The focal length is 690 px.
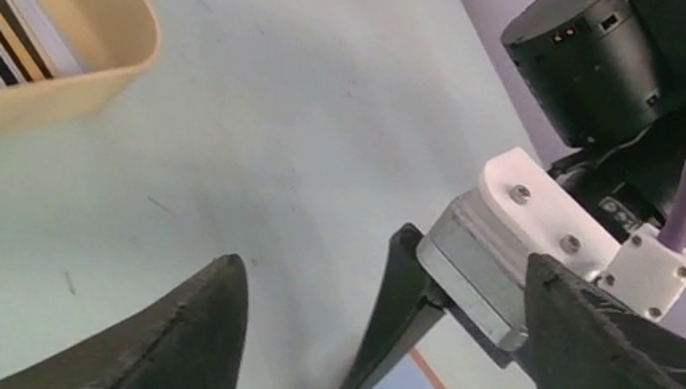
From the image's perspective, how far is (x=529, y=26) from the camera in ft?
0.849

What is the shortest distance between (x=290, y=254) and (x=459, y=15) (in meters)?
0.574

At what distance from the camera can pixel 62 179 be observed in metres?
0.305

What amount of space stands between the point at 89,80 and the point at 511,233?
0.185 metres

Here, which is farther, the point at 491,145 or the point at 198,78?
the point at 491,145

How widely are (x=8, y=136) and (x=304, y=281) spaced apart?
6.54 inches

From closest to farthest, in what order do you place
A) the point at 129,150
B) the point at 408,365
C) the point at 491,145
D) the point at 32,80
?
the point at 32,80
the point at 129,150
the point at 408,365
the point at 491,145

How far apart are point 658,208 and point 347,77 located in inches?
13.00

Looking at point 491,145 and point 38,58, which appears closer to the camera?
point 38,58

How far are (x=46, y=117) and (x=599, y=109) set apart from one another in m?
0.227

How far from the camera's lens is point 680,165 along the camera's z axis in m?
0.259

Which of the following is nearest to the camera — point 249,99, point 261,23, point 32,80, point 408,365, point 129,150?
point 32,80

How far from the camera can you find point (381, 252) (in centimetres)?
45.7

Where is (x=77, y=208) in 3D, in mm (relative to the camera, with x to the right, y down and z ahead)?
(-114, 6, 303)

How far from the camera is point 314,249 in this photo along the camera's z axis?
407mm

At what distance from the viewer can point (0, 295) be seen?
260 millimetres

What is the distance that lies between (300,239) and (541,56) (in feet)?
0.647

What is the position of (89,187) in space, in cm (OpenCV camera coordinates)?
(-11.2, -0.3, 31.3)

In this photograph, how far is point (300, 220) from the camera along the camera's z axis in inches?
16.19

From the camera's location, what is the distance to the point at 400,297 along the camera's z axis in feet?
0.868

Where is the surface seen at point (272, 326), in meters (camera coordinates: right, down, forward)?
(-0.035, 0.067, 0.352)

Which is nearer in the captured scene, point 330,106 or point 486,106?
point 330,106

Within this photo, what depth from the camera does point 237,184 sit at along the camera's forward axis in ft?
1.268
